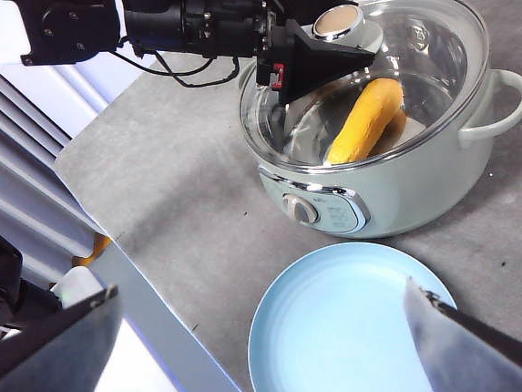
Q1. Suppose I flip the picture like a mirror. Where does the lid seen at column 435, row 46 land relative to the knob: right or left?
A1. left

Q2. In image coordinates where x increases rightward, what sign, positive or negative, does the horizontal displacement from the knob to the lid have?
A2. positive

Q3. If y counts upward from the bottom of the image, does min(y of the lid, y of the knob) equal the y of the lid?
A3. no

